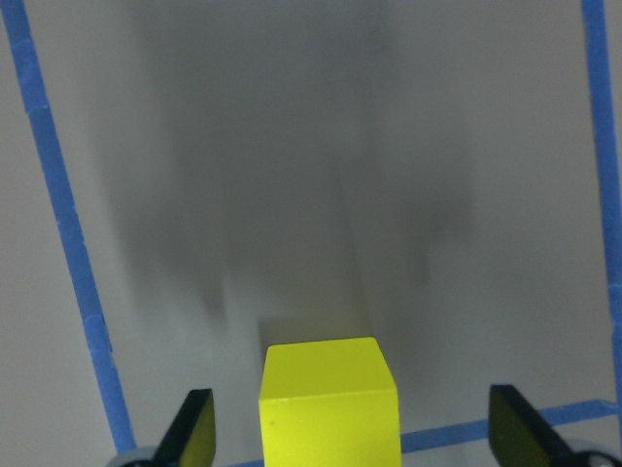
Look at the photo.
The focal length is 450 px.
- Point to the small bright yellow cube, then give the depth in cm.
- [331, 405], 15.9 cm
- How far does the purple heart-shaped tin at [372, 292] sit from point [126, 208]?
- no purple heart-shaped tin in view
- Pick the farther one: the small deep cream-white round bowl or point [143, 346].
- can't see any small deep cream-white round bowl
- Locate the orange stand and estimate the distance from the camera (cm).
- orange stand not visible
